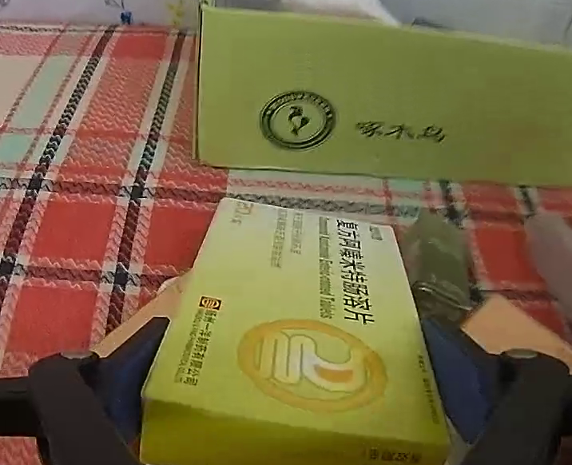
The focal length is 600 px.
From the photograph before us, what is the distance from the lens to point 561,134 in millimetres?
285

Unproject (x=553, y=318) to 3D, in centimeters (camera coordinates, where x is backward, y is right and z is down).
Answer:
(-25.5, 12.4, 4.2)

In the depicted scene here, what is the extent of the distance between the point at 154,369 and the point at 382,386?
0.049m

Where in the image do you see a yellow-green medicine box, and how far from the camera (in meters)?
(307,329), 0.135 meters

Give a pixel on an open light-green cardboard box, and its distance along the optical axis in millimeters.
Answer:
[435, 121], 276 millimeters

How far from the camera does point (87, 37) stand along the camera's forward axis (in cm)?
36.9

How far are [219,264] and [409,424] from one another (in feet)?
0.206

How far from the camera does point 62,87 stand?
320 millimetres

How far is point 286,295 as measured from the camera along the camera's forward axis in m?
0.142

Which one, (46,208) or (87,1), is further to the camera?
(87,1)

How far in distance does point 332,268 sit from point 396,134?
5.86 inches

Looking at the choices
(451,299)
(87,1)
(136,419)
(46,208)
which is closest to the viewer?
(136,419)

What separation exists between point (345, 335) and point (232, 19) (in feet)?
0.488

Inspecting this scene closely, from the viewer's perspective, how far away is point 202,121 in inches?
10.65

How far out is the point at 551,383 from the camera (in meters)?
0.088

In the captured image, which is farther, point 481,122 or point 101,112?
point 101,112

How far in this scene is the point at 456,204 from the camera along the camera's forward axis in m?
0.297

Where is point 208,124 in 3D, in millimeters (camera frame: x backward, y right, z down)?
(-271, -36, -50)

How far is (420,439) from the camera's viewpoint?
0.108 m
